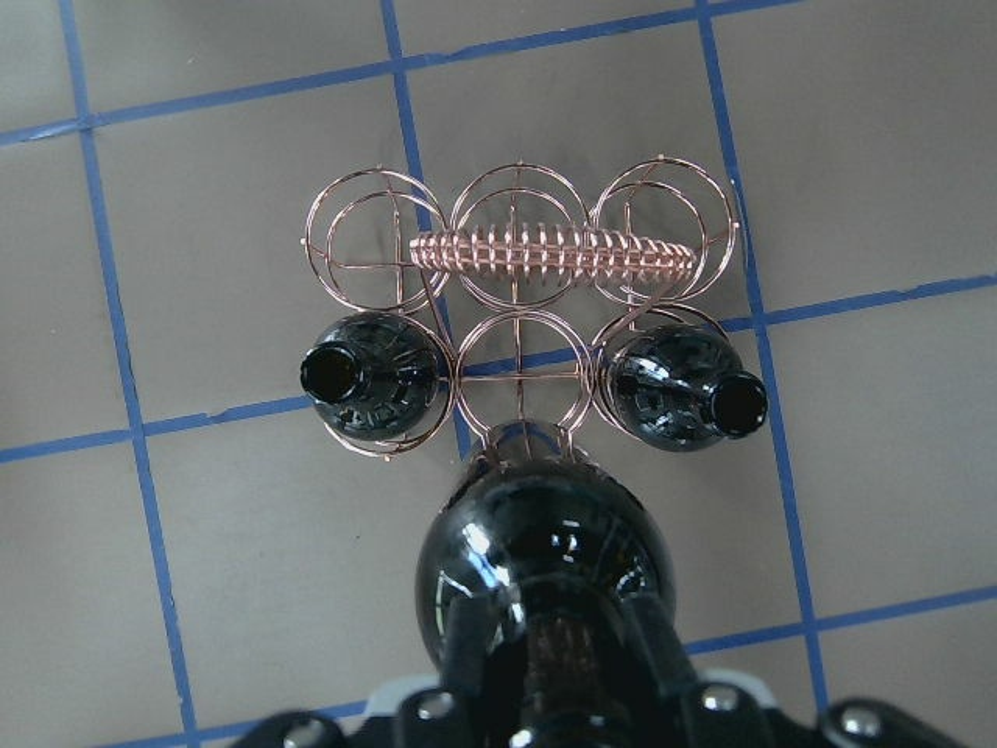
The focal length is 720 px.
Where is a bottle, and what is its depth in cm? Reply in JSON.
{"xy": [365, 374], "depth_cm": 29.8}
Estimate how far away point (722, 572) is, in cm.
55.0
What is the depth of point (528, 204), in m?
0.543
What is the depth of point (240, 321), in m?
0.546
